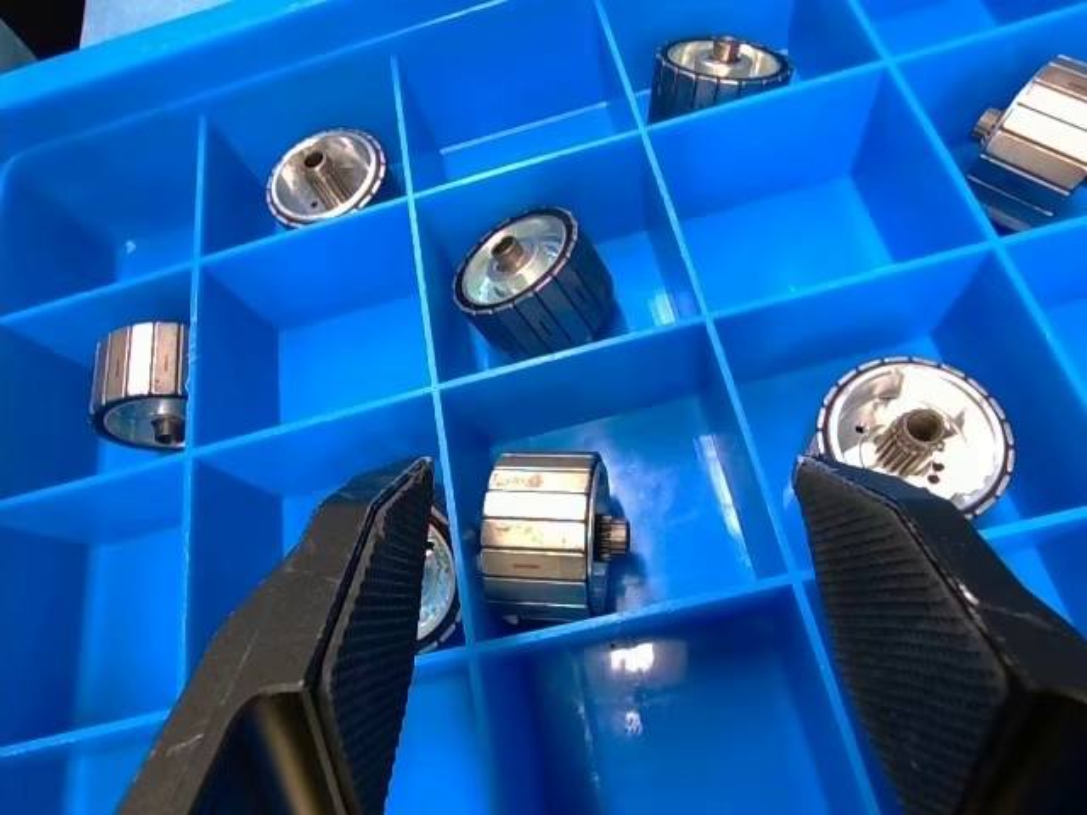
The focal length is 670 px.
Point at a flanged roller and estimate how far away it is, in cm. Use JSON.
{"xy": [534, 281], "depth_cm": 15.3}
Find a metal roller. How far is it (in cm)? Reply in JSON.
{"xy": [552, 533], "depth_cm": 12.2}
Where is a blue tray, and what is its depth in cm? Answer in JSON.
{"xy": [794, 233], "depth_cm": 17.2}
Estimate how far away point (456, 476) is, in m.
0.13
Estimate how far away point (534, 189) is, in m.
0.16
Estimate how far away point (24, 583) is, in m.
0.16
